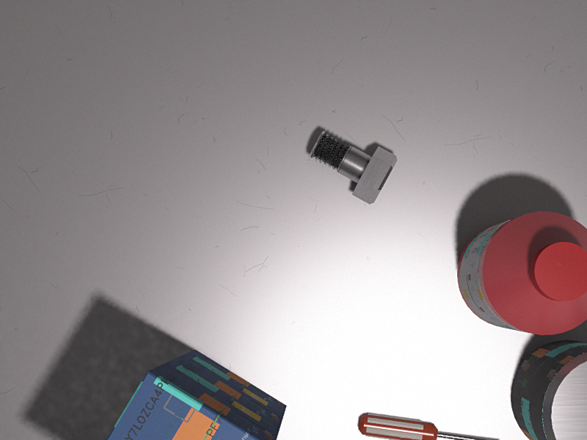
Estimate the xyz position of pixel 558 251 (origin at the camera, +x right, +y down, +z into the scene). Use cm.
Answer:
(13.4, 1.6, 55.0)

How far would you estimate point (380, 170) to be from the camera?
686 mm

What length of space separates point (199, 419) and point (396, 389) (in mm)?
223

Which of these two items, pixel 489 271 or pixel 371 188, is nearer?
pixel 489 271

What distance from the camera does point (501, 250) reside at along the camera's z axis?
590 mm

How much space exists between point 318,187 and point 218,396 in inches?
7.62

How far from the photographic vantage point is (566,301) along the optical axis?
571 millimetres

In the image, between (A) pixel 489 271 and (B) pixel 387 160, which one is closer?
(A) pixel 489 271

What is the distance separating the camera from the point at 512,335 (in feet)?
2.32

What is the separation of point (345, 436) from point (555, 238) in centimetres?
21.4

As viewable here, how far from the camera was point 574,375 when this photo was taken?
1.957 ft

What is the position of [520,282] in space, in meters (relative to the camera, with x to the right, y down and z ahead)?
(0.120, 0.033, 0.575)

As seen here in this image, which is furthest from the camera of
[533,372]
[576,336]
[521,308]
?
[576,336]

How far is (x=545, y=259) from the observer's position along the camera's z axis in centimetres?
55.0

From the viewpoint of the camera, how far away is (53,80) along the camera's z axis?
2.384 ft

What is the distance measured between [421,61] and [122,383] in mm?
290

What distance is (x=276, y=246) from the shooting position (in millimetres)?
716
